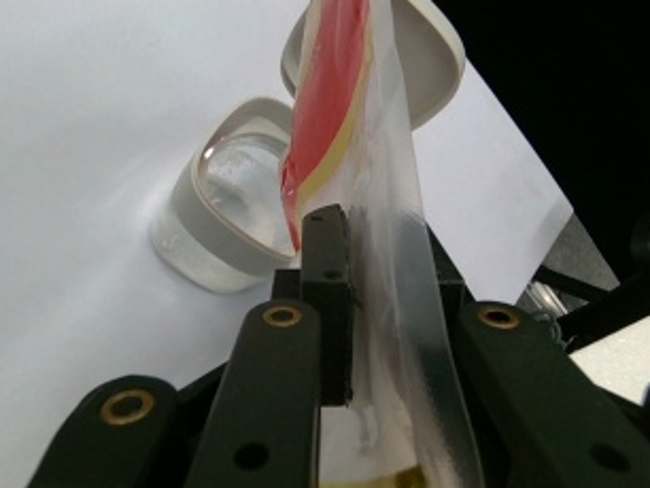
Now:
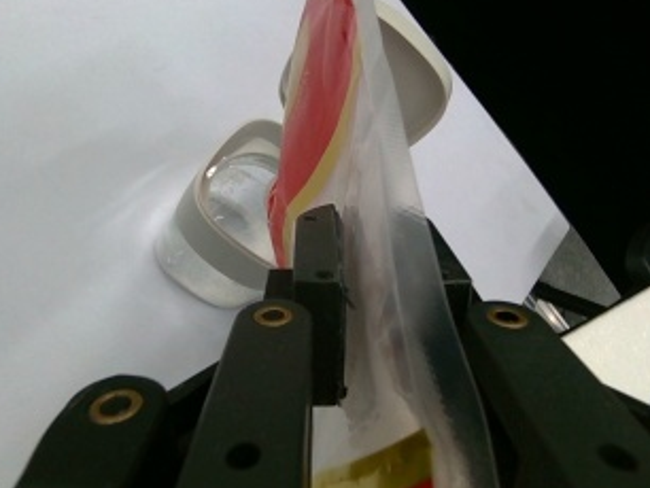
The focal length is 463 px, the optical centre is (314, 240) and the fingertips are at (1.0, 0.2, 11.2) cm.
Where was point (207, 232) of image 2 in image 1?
[204, 216]
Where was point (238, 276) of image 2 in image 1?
[237, 262]
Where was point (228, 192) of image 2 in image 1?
[226, 173]
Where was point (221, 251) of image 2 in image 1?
[219, 236]
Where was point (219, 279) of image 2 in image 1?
[217, 264]
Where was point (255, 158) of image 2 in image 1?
[255, 138]
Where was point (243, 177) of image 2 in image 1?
[242, 158]
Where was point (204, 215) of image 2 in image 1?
[202, 198]
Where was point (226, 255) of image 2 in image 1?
[224, 240]
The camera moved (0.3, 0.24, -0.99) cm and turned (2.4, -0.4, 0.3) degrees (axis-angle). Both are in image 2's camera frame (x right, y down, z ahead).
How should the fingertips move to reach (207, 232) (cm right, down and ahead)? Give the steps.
In image 1: (204, 216)
Lens distortion: small
With the camera's turn undone = (204, 216) rotated by (-2.4, 0.4, -0.3) degrees = (207, 236)
Disparity in y = 236 - 232 = 4 px, too small to triangulate
Estimated depth ~ 21.4 cm
Right of the camera = (x - centre x) * depth / focal length = (207 - 314) * 21.4 / 463 = -4.9 cm
Down from the camera = (y - centre y) * depth / focal length = (232 - 240) * 21.4 / 463 = -0.4 cm
Offset = (right, down, depth) - fingertips = (-4.9, -0.4, 21.4) - (1.0, 0.2, 11.2) = (-5.9, -0.6, 10.2) cm
Is that point where the fingertips would close? no
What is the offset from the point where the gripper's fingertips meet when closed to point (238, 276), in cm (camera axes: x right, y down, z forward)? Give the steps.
In image 1: (237, 262)
Lens distortion: small
With the camera's turn undone = (237, 262) rotated by (-2.4, 0.4, -0.3) degrees = (240, 282)
Disparity in y = 282 - 276 = 6 px, too small to triangulate
Estimated depth ~ 23.4 cm
Right of the camera = (x - centre x) * depth / focal length = (238 - 314) * 23.4 / 463 = -3.8 cm
Down from the camera = (y - centre y) * depth / focal length = (276 - 240) * 23.4 / 463 = 1.8 cm
Offset = (right, down, depth) - fingertips = (-3.8, 1.8, 23.4) - (1.0, 0.2, 11.2) = (-4.8, 1.6, 12.2) cm
Is that point where the fingertips would close? no
